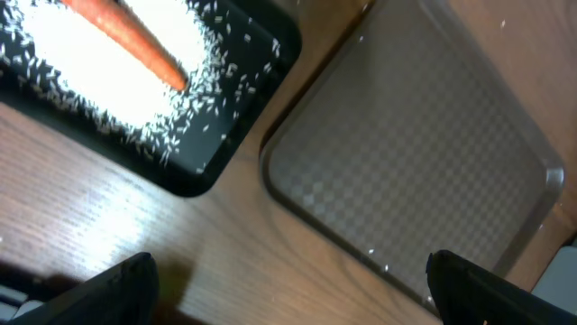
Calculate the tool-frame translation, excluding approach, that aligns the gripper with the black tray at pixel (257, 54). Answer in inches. left: 1.3, then up: 1.6
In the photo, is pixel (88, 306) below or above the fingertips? Below.
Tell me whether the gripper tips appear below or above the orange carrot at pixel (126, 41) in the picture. Below.
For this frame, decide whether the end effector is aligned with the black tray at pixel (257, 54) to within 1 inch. No.
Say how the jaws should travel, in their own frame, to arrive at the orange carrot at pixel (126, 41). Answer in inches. left: 5.3, then up: 2.3, then forward: 7.3
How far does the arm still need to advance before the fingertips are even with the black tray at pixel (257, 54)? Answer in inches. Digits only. 9.3
